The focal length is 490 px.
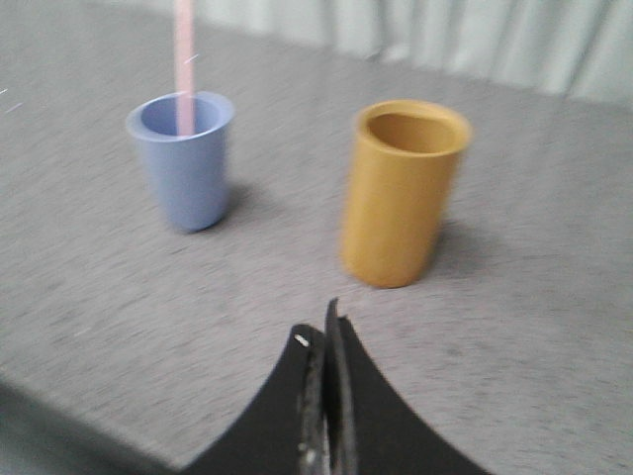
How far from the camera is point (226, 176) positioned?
0.45 metres

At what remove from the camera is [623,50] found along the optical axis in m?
0.63

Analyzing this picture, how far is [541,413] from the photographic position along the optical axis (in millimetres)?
328

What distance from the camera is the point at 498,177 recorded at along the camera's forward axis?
541mm

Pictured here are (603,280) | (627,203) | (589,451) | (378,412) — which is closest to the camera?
(378,412)

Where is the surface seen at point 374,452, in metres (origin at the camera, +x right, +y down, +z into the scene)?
(0.008, 0.030, 0.065)

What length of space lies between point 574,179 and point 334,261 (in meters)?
0.30

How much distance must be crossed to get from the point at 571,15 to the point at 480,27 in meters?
0.11

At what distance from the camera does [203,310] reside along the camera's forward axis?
0.39 metres

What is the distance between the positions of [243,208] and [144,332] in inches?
6.44

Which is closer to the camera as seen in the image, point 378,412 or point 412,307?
point 378,412

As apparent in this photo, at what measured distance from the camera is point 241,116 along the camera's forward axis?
0.63 meters

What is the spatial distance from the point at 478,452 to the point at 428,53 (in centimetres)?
59.3

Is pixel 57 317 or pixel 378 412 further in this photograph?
pixel 57 317

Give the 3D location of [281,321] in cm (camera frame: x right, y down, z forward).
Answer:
(-2.5, 7.4, 38.0)

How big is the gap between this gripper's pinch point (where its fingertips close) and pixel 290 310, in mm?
276

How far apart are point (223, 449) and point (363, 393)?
2.5 centimetres

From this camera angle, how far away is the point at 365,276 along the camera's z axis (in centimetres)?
40.4

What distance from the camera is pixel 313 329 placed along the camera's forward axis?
4.33 inches

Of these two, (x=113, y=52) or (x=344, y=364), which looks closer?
(x=344, y=364)

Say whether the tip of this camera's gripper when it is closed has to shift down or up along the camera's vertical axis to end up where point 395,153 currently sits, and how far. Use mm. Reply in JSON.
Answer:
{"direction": "up", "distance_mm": 80}

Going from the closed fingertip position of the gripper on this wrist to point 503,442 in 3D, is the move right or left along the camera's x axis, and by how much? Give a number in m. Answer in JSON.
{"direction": "right", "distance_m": 0.118}

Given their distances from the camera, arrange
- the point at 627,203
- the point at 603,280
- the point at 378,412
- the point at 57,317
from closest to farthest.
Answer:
the point at 378,412
the point at 57,317
the point at 603,280
the point at 627,203

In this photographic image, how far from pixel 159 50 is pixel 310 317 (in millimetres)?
581

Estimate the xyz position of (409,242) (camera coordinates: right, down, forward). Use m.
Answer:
(0.075, 0.013, 0.378)

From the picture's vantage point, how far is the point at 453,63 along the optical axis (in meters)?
0.73

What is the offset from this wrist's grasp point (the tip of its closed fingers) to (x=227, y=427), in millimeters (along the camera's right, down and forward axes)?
(-58, 97, 198)
